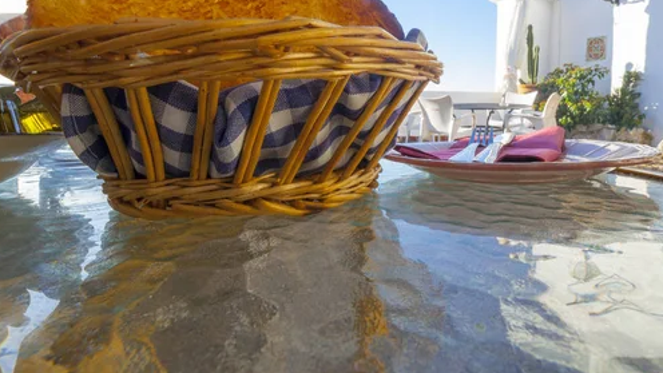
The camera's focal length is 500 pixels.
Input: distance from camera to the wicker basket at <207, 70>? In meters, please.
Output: Looks like 0.247 m.
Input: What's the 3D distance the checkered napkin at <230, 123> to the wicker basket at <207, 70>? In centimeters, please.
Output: It comes to 3.1 cm.
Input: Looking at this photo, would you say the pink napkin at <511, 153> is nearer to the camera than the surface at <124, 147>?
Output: Nope
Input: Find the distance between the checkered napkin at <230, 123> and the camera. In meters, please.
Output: That's 0.261 m.
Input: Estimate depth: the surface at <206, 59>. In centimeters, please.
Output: Its depth is about 24.4 cm.
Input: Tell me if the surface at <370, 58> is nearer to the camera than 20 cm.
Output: Nope
